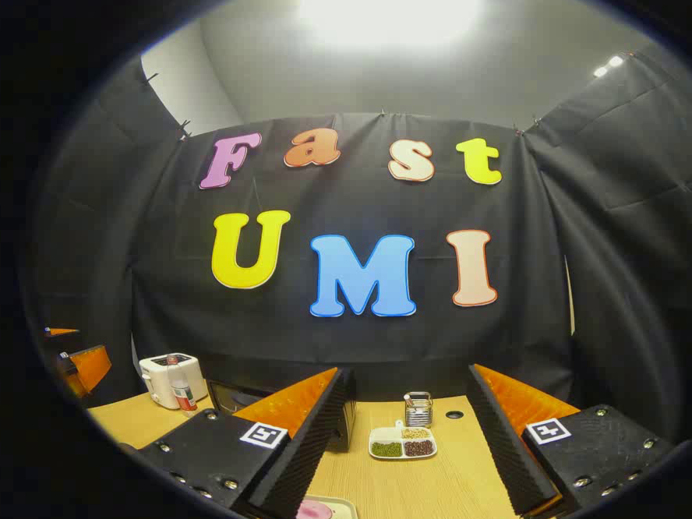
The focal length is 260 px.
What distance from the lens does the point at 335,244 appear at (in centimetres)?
76.0

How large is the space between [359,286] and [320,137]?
2.132 feet

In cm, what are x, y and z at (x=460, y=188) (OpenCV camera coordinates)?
(38.0, -28.4, 75.5)

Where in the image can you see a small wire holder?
(418, 407)

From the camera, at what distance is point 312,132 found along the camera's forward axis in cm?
86.4

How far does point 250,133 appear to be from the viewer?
0.910 metres

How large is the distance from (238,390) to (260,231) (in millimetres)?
553

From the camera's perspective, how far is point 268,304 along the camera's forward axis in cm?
75.6

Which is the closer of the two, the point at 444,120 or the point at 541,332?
the point at 541,332

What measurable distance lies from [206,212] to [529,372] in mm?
1351

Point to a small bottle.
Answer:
(176, 390)

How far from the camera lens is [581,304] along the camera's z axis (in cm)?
52.7

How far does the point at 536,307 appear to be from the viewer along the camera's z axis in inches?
24.56

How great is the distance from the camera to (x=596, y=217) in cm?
47.5

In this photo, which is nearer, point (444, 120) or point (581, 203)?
point (581, 203)

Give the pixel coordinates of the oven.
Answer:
[232,395]

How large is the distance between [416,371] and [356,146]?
0.890 meters

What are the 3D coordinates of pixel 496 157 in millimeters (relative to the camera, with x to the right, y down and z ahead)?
(565, -470, 770)

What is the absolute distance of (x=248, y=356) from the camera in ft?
2.418
